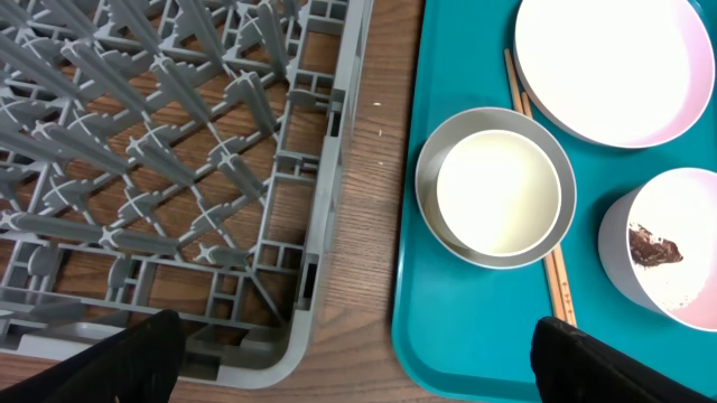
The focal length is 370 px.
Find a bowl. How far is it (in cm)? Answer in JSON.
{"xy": [658, 227], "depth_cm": 30.0}
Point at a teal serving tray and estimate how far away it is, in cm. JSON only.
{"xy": [468, 309], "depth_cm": 29.3}
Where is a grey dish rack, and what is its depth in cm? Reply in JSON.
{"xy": [98, 37], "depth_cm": 28.9}
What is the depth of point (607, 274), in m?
0.30
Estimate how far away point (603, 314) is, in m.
0.30
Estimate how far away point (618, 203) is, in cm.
30.1
